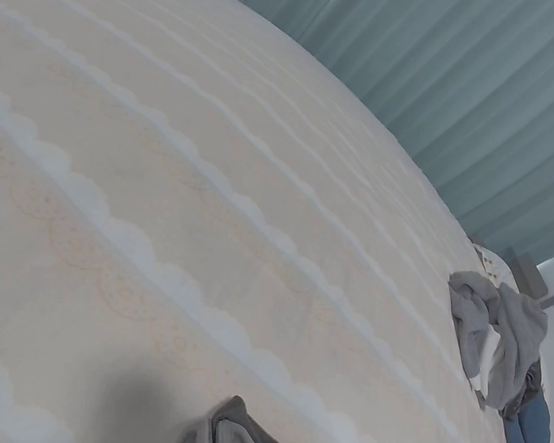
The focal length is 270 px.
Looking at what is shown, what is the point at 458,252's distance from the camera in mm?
672

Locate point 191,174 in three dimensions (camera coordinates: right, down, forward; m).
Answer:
(-0.048, -0.028, 0.154)

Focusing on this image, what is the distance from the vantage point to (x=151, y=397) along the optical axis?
2.85 inches

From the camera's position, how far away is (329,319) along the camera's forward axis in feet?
0.525

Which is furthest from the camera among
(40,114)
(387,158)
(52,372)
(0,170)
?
(387,158)

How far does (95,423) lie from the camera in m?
0.055

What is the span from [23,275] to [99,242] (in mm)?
33

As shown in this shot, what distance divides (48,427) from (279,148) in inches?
9.74

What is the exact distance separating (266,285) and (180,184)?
72 millimetres

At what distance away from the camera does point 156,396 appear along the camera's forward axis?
2.91 inches

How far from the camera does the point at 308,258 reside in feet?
0.590

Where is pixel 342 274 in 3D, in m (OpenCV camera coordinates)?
(0.049, 0.037, 0.199)

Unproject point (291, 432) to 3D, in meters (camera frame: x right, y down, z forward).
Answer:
(0.011, 0.092, 0.099)

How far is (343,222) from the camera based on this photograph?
24.7 centimetres

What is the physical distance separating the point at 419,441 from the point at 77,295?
0.812 ft

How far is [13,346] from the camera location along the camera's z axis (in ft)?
0.170

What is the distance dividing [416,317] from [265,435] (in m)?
0.221

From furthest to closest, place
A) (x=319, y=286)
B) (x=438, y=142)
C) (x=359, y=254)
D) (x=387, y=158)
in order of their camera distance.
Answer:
1. (x=438, y=142)
2. (x=387, y=158)
3. (x=359, y=254)
4. (x=319, y=286)

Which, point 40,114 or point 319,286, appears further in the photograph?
point 319,286

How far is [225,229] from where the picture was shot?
14.5cm

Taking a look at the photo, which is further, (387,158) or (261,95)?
(387,158)

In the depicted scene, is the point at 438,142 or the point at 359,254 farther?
the point at 438,142

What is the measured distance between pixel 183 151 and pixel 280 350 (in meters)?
0.127
